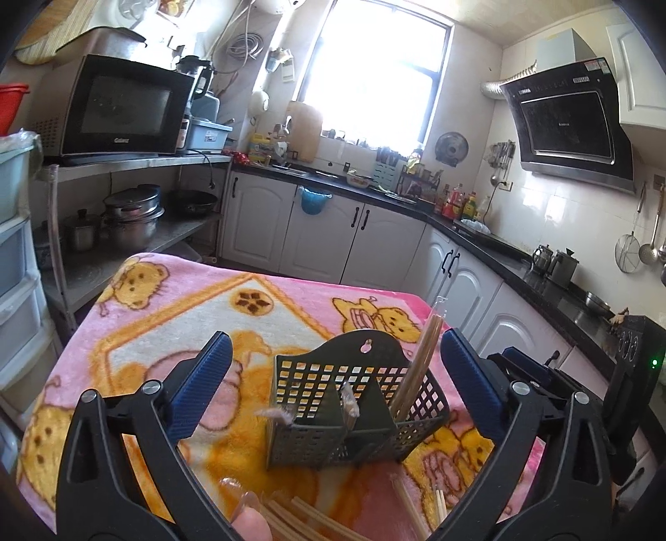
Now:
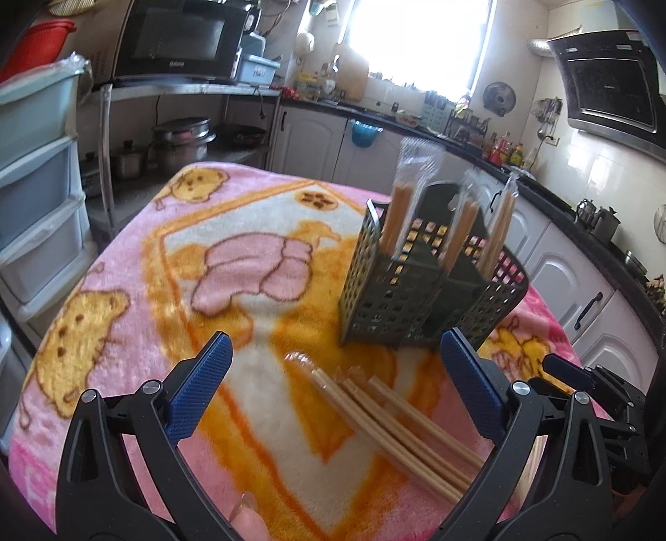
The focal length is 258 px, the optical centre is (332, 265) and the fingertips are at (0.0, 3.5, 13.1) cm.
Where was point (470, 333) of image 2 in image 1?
[392, 451]
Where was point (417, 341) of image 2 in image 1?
[339, 462]
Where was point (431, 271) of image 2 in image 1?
[333, 430]
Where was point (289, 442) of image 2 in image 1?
out of view
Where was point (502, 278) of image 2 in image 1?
[420, 407]
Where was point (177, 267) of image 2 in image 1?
[121, 390]
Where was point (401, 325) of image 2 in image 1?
[318, 457]
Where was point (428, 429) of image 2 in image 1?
[348, 537]
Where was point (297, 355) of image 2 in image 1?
[228, 480]
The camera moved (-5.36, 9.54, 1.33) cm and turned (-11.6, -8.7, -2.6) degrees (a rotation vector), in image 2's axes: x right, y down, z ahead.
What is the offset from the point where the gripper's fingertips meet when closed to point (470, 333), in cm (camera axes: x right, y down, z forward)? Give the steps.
In image 1: (392, 451)
Lens distortion: too large to triangulate
Depth by eye ≈ 24.9 cm
Right of the camera ≈ 15.3 cm
Down from the camera ≈ 7.6 cm
From the fingertips = (right, down, depth) - fingertips = (15.3, 7.6, 24.9) - (0.0, 3.5, 13.1) = (15.3, 4.1, 11.8) cm
Between the fingers? no
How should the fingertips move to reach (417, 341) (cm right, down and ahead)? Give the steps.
In image 1: (339, 462)
Lens distortion: too large to triangulate
Depth by eye ≈ 25.2 cm
Right of the camera ≈ 9.0 cm
Down from the camera ≈ 8.0 cm
From the fingertips = (right, down, depth) - fingertips = (9.0, 8.0, 25.2) - (0.0, 3.5, 13.1) = (9.0, 4.5, 12.1) cm
Between the fingers? no
